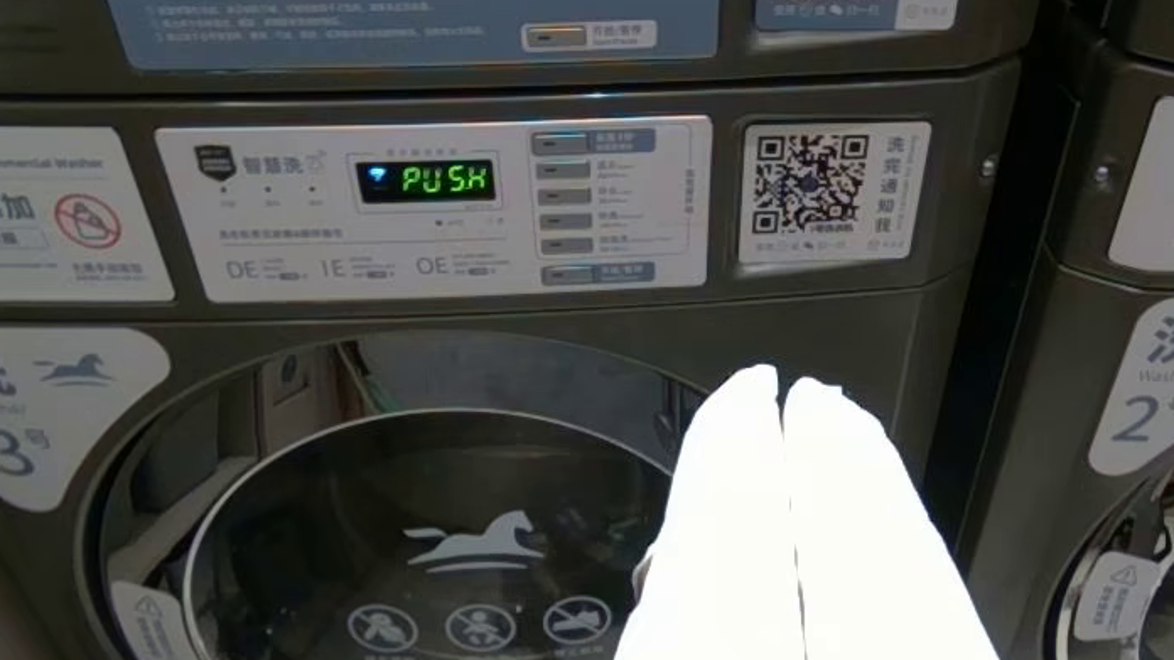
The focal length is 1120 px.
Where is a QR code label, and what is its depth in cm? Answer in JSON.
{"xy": [832, 174], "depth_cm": 60.4}
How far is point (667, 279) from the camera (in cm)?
63.7
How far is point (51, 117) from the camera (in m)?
0.538
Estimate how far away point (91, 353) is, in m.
0.639
